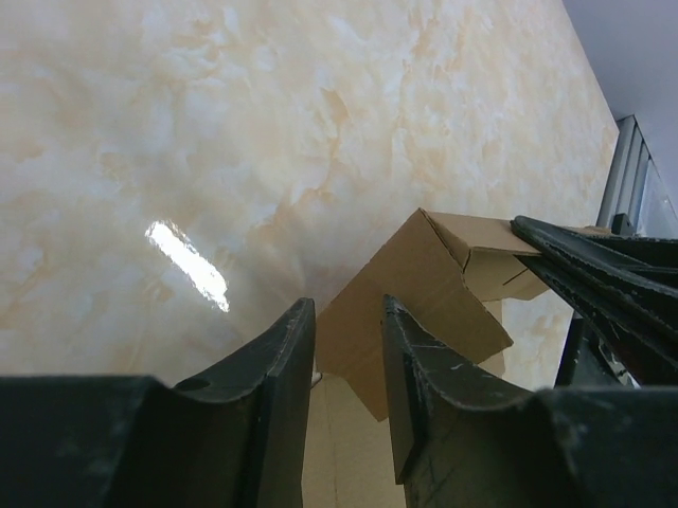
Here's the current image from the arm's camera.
**How much lateral travel brings the tool tip in line with the cardboard located at (446, 264)?**
3.2 centimeters right.

